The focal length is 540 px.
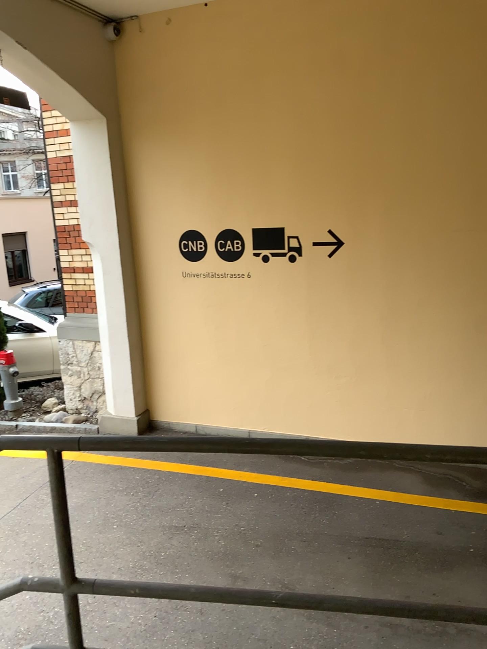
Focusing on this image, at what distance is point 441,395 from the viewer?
16.1 ft

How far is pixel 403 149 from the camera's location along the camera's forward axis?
4.58 m

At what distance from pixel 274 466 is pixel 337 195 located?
8.26 feet

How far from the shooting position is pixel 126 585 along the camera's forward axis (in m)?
1.55

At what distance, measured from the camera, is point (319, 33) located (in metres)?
4.62

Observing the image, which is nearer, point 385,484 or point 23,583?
point 23,583

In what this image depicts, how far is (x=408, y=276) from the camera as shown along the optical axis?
480 centimetres

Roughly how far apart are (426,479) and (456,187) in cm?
250

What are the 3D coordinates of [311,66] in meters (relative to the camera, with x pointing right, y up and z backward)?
(0.61, 2.20, -4.70)

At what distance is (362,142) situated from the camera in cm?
468

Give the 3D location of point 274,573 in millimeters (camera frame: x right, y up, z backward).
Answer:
(211, -1711, -3604)

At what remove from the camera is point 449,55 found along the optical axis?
4.30m

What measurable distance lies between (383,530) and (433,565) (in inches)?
18.9

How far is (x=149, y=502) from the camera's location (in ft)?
15.1

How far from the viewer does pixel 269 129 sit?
4.98 m

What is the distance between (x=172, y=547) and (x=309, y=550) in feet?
3.26

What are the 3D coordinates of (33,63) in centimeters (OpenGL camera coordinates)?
(-170, 206, -437)

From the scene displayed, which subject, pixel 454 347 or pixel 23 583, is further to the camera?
pixel 454 347

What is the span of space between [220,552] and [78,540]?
108cm

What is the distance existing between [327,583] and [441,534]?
39.6 inches
